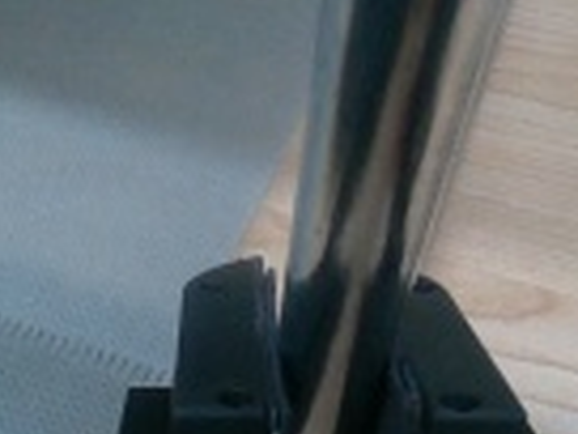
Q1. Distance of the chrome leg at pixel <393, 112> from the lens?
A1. Around 2.6 inches.

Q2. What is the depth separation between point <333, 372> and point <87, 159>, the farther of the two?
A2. Something like 3.9 inches.

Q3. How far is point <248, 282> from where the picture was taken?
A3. 4.0 inches or so.

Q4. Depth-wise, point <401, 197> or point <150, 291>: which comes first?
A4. The closer one is point <401, 197>.

